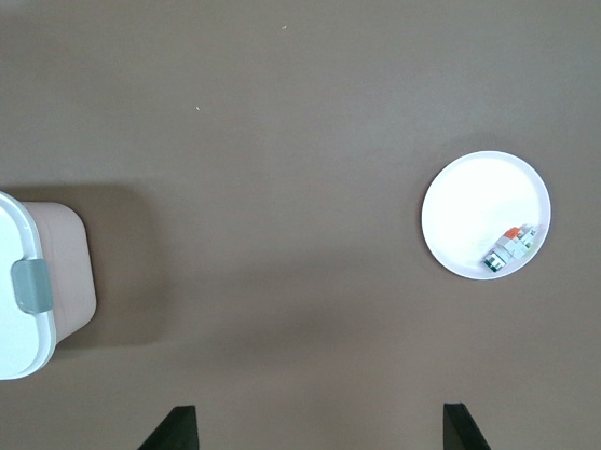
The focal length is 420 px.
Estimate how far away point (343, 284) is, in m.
0.640
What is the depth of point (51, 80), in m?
0.599
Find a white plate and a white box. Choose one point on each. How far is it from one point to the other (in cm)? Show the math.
White plate: at (468, 210), depth ≈ 61.2 cm
White box: at (23, 290), depth ≈ 48.9 cm
Offset across the image ≈ 57.1 cm
Depth offset = 61.2 − 48.9 = 12.3 cm
Total distance = √(offset across the image² + depth offset²) = √(57.1² + 12.3²) = 58.4 cm
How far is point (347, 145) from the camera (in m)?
0.605
